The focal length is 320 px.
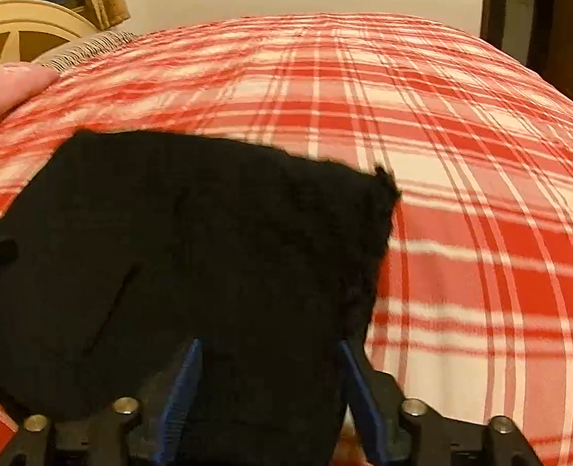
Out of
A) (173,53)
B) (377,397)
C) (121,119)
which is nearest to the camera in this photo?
(377,397)

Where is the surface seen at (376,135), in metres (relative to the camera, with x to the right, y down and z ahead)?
(0.073, -0.079, 0.243)

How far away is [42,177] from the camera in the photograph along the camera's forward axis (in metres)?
0.211

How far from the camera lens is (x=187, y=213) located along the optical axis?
174mm

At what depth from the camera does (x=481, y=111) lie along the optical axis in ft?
0.956

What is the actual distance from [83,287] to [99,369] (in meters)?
0.050

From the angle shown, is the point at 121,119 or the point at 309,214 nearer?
the point at 309,214

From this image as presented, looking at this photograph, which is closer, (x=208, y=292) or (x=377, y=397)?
(x=377, y=397)

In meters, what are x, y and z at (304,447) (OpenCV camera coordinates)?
(0.007, 0.072, 0.091)

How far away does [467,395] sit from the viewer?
0.332ft

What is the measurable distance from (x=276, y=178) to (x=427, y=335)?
0.120m

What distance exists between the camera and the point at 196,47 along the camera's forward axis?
0.624m

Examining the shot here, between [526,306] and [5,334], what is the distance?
0.281 meters

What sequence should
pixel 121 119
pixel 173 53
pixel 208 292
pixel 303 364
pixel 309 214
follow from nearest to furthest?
pixel 303 364 → pixel 208 292 → pixel 309 214 → pixel 121 119 → pixel 173 53

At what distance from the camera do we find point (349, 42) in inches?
20.50

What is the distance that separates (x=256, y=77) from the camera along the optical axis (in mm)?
379

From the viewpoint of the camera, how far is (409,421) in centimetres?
6.5

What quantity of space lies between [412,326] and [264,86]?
0.313 metres

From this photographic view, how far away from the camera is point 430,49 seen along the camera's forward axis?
1.670 ft

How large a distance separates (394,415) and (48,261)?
0.196m

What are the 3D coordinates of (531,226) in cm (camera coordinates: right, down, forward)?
(16.2, -0.9, 16.4)

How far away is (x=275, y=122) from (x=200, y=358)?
21.9 centimetres

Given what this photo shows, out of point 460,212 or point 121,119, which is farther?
point 121,119
